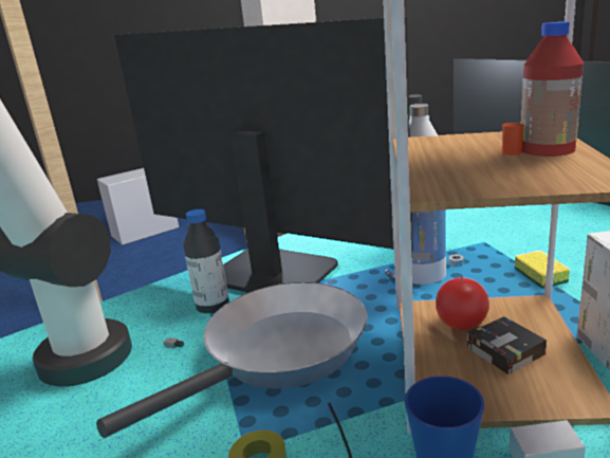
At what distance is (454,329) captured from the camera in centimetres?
78.7

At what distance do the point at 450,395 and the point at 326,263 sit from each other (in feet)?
1.62

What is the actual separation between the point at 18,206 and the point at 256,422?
39.7 cm

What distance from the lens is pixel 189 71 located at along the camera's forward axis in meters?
0.97

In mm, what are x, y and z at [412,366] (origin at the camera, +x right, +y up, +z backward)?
(120, -153, -585)

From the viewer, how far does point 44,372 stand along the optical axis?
0.78 metres

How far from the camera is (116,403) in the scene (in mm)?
741

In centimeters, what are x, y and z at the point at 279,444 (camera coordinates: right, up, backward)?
(-2.7, -24.2, -60.7)

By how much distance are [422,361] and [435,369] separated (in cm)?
2.5

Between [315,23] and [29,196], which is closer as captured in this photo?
[29,196]

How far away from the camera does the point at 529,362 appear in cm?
69.2

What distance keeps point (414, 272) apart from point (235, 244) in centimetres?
198.4

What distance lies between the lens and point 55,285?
2.485 feet

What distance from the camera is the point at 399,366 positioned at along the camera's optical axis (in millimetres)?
738

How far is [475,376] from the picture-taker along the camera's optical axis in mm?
685

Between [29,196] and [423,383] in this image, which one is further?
[29,196]

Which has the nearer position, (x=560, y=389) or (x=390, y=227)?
(x=560, y=389)

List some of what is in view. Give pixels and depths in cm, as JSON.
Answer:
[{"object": "box", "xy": [547, 449], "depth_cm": 53.4}, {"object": "sponge", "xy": [537, 269], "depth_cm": 89.2}, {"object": "pan", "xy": [264, 344], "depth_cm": 82.1}]
